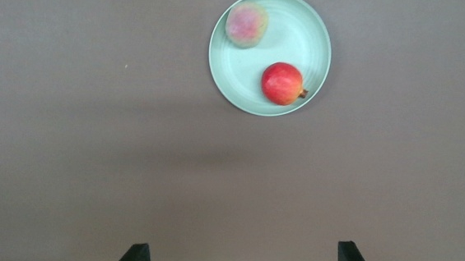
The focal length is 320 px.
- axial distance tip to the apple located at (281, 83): 39.8 cm
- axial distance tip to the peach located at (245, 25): 38.9 cm
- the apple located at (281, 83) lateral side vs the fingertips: right
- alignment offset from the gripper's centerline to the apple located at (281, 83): 4.3 cm right, 9.8 cm up
